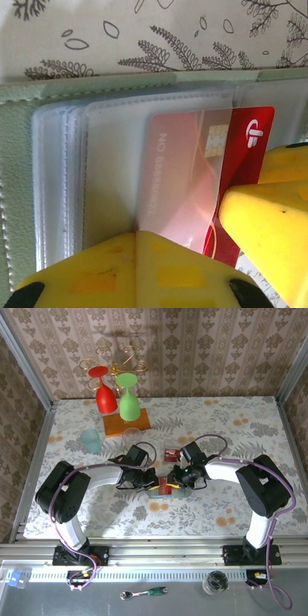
| the card holder at (0, 185) horizontal offset from tool tip (cm; positive means right) | -3.3 |
| Image vertical correction to aim the fingers at the card holder at (0, 185) | up |
| lens-to-card holder at (0, 185) distance (cm) | 7.0 |
